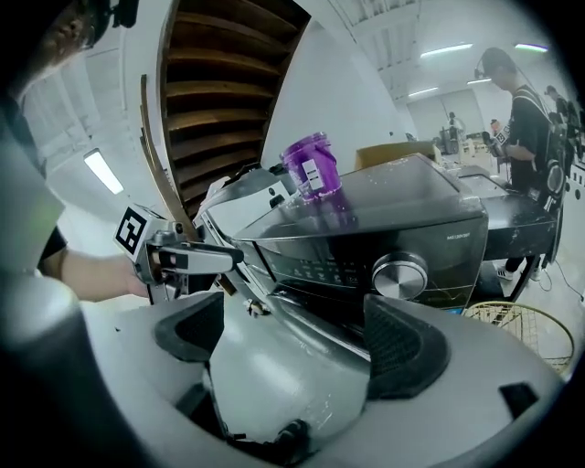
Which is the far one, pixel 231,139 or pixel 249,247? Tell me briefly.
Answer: Seen from the camera, of pixel 231,139 and pixel 249,247 the further one is pixel 231,139.
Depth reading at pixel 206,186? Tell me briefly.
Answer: From the viewpoint of this photo, pixel 206,186 is 151 centimetres away.
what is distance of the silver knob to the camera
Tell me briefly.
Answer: The range from the camera to the silver knob is 12 centimetres.
